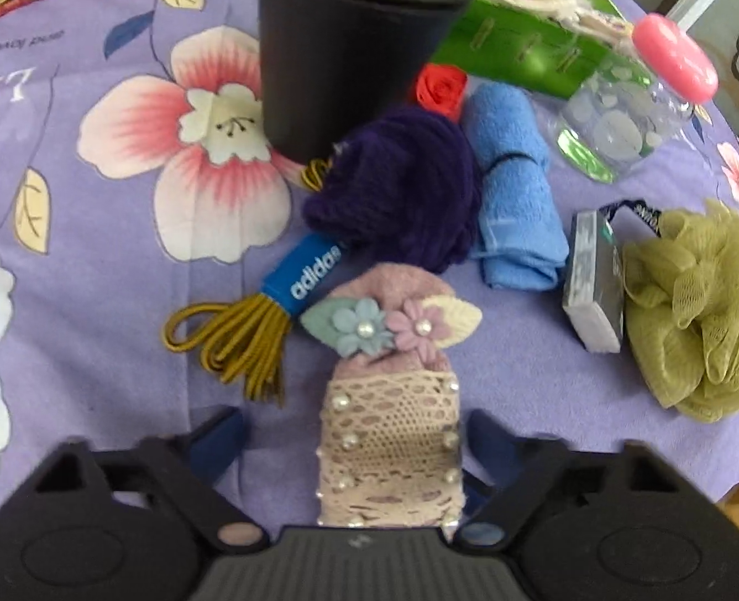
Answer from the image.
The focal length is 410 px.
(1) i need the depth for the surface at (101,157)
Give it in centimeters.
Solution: 16.9
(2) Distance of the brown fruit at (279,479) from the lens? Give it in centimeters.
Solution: not visible
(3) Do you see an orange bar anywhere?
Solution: no
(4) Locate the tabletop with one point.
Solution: (74,278)
